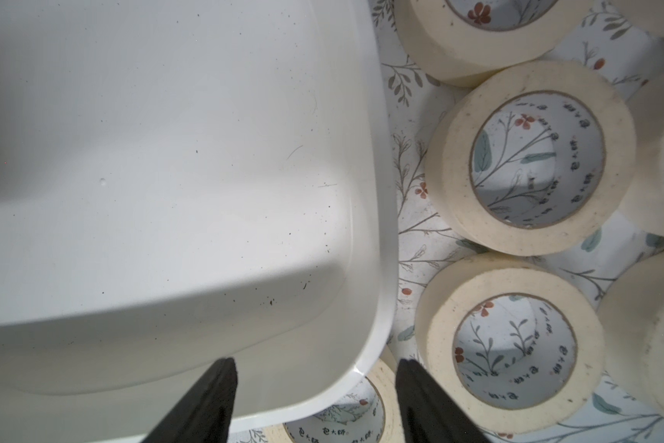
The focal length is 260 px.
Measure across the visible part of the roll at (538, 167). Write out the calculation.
Real size ≈ 11.5 cm
Opposite edges: (479, 86), (588, 235)
Apparent size = √((588 - 479)² + (235 - 86)²) = 185 px
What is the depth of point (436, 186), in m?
0.183
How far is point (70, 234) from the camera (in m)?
0.242
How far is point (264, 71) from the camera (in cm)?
21.0
